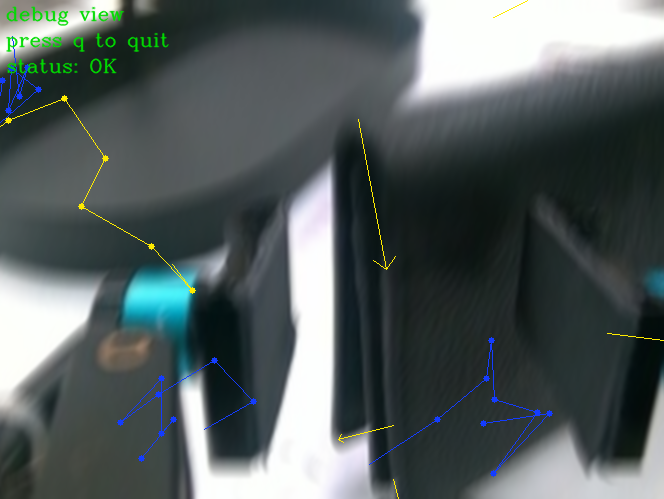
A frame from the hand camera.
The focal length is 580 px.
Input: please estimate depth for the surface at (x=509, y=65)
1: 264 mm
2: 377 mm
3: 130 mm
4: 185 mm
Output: 2
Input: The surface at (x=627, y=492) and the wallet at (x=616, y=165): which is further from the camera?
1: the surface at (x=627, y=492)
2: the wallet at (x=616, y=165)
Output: 1
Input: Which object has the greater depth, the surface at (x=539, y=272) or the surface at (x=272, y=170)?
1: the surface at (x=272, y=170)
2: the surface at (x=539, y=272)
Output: 1
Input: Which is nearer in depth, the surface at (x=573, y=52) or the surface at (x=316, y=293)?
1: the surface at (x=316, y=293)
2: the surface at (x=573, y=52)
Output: 1
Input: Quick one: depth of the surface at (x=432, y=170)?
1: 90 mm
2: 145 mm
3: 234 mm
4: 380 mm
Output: 1
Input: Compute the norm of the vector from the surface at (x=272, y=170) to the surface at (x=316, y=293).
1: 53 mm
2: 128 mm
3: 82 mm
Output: 1
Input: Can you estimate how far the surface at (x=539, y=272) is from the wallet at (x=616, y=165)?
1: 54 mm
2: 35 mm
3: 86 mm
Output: 2
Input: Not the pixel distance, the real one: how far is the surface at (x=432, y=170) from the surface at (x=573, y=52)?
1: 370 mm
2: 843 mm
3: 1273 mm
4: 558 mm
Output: 1
